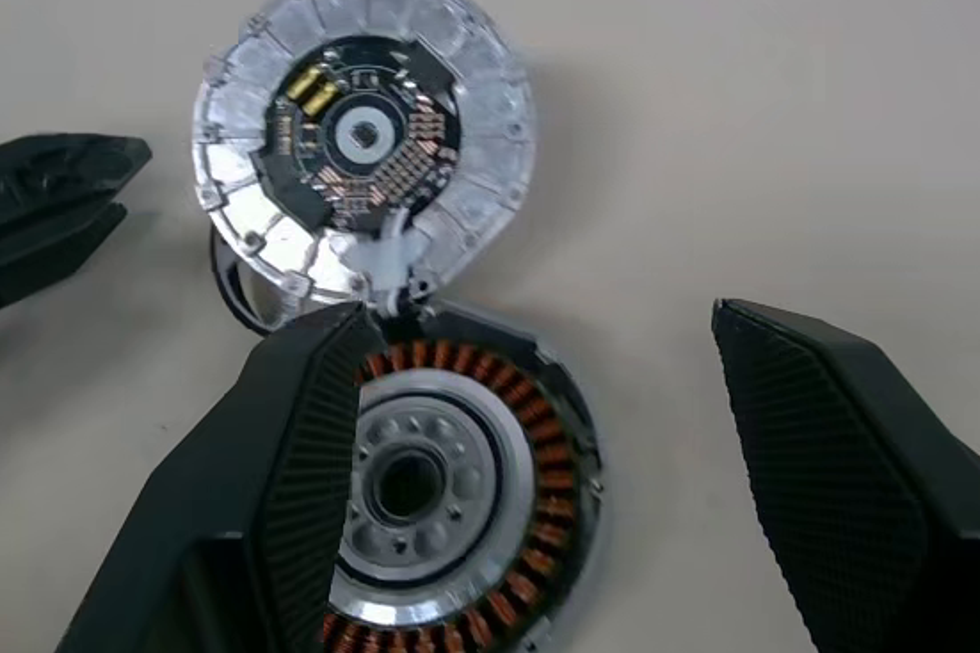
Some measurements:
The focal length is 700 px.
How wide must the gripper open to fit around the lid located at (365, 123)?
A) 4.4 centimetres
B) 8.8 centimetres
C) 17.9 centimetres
B
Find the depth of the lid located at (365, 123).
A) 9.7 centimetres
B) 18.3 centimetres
B
